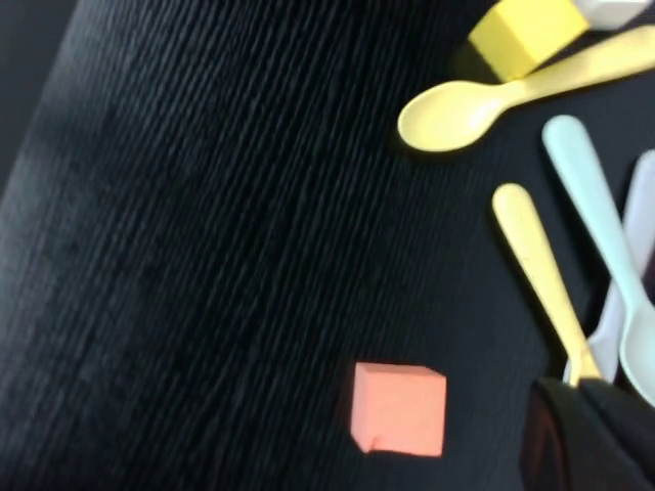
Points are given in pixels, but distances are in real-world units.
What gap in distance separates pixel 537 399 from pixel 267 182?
0.215 m

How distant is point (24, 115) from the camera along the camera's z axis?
29.3cm

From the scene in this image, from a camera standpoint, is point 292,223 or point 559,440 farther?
point 292,223

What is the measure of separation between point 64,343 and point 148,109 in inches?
4.60

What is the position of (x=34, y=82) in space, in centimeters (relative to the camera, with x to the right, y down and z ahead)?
(-13.7, -8.3, 29.4)

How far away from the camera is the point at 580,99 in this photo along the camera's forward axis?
1.069 ft

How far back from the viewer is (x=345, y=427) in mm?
306

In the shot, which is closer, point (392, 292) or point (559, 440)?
point (559, 440)

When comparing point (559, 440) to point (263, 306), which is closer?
point (559, 440)

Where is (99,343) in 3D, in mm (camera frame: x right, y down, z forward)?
(-106, 40, 293)

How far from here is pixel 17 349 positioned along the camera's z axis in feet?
0.948

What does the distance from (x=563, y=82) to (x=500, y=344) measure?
0.452ft

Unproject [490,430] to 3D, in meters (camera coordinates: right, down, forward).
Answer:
(0.084, 0.087, 0.316)

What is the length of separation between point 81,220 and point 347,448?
0.168m

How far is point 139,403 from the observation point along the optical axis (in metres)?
0.294

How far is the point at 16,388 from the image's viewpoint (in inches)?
11.35

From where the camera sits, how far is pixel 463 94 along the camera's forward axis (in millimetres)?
313

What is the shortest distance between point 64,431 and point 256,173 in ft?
0.493

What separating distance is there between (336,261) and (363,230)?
0.070 ft

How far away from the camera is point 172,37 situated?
301 mm

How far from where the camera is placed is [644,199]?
1.067ft
